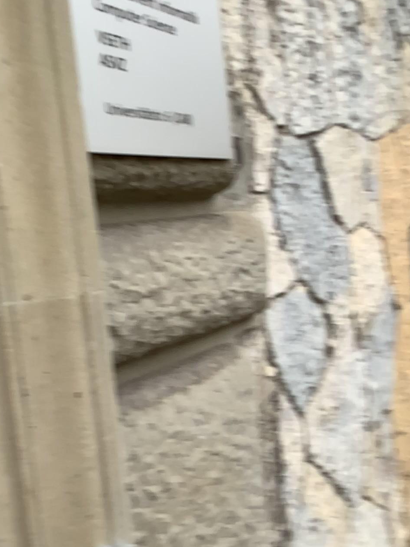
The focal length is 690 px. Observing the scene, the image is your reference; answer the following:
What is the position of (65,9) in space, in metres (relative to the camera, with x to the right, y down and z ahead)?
(-0.15, -0.28, 0.75)

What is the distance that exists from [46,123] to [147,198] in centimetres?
41

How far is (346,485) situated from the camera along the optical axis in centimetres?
188

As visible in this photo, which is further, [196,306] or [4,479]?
[196,306]

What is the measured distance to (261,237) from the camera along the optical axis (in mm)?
1331

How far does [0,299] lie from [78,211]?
0.12 metres

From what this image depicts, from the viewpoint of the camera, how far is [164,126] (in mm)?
1027

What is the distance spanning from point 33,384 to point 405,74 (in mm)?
2202

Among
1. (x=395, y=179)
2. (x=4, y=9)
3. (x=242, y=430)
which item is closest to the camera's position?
(x=4, y=9)

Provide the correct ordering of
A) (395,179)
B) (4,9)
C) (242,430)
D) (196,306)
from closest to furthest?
(4,9) → (196,306) → (242,430) → (395,179)

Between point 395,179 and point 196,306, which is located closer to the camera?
point 196,306

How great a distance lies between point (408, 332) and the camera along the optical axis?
7.99 feet

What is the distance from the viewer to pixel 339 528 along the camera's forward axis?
1.82 m

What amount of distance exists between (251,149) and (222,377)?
538 mm

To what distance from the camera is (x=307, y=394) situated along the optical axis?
167 cm

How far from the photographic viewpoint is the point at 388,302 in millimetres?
2291

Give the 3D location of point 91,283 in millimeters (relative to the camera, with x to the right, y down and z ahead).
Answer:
(-124, 11, 761)

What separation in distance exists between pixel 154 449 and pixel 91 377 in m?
0.27

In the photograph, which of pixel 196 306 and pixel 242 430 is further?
pixel 242 430

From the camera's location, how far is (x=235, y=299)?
3.94 ft

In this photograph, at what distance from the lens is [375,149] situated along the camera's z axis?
2.21 metres

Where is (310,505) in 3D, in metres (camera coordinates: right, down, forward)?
(0.26, 0.56, 1.66)

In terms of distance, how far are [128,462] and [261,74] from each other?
92 cm
